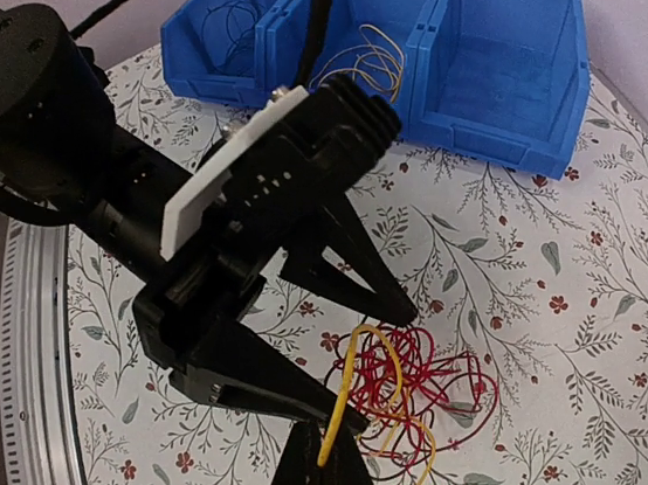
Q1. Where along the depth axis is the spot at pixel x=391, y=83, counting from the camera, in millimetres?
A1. 439 mm

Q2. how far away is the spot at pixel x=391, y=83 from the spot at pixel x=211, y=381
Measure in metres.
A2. 0.404 m

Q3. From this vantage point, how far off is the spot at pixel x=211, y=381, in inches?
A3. 5.3 in

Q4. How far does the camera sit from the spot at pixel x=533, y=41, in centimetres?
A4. 41.7 cm

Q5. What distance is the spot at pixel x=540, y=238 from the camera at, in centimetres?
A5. 32.9 cm

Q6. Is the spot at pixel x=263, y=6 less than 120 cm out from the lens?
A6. yes

